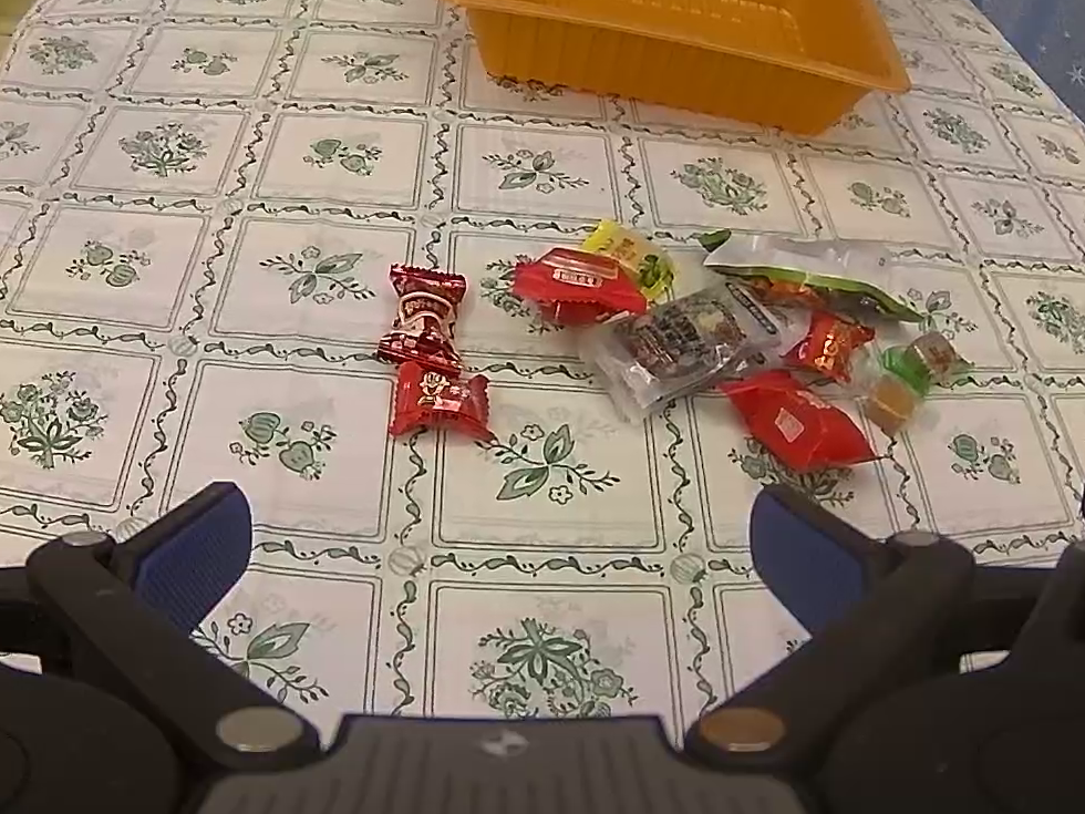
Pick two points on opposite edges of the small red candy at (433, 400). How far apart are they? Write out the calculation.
True size ~ 3.6 cm
Edge pixels: (395, 398), (487, 403)
Size in the image = sqrt((487 - 395)**2 + (403 - 398)**2) = 92 px
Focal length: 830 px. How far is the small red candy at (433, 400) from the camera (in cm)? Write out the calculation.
Distance from the camera = focal length * true size / size in the image = 830 * 3.6 / 92 = 32.5 cm
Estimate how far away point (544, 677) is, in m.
0.25
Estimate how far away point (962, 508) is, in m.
0.30
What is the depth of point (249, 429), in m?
0.30
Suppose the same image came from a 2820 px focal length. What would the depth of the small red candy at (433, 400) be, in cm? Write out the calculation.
Distance from the camera = focal length * true size / size in the image = 2820 * 3.6 / 92 = 110.3 cm
